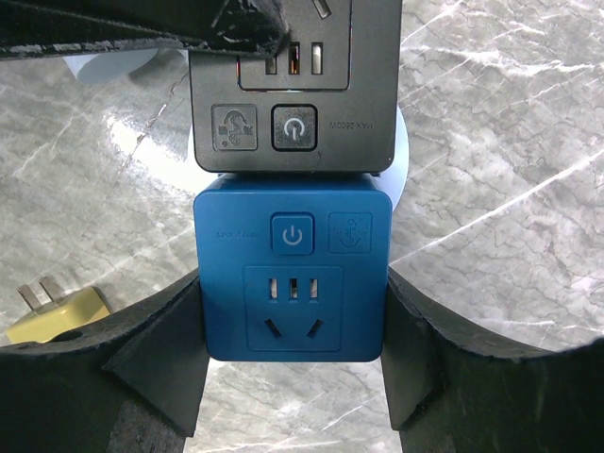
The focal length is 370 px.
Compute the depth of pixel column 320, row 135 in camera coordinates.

Depth: 10.6 centimetres.

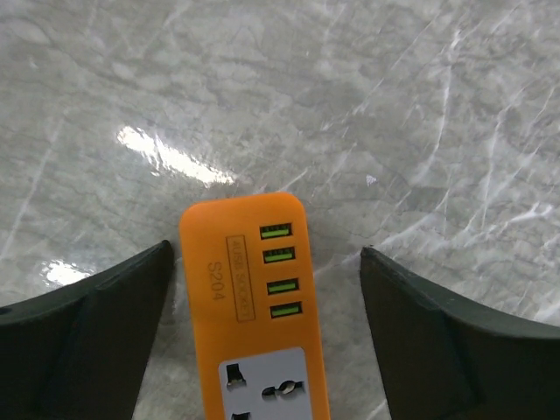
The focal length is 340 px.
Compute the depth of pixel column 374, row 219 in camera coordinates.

Depth: 17.1 centimetres.

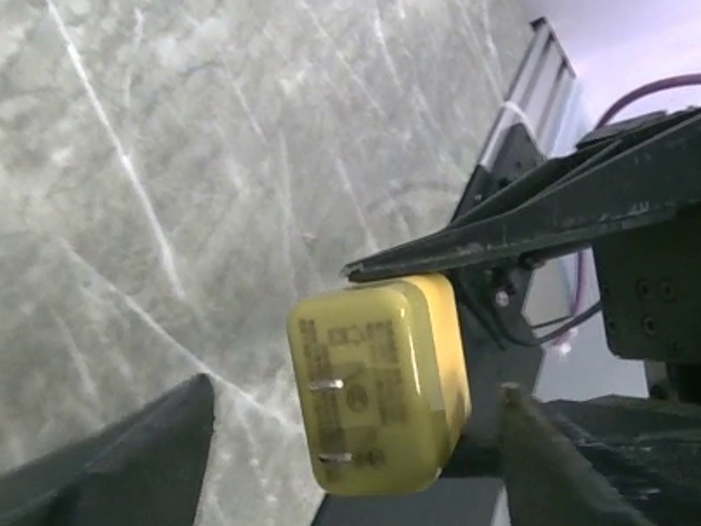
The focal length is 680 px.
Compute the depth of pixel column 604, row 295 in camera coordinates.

Depth: 19.3 centimetres.

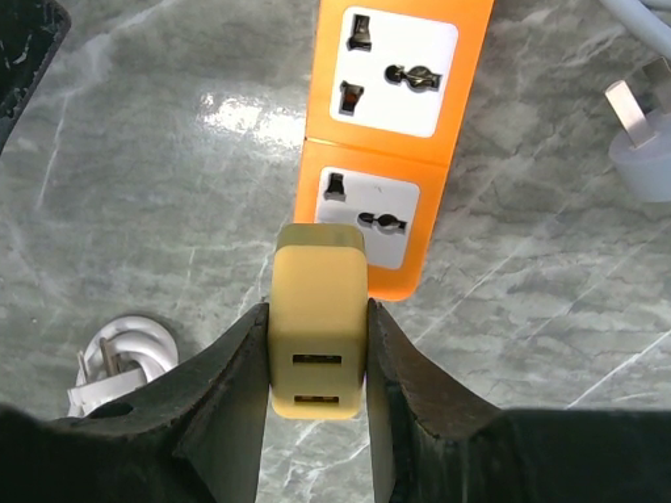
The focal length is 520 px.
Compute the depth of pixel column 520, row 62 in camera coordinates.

Depth: 17.7 centimetres.

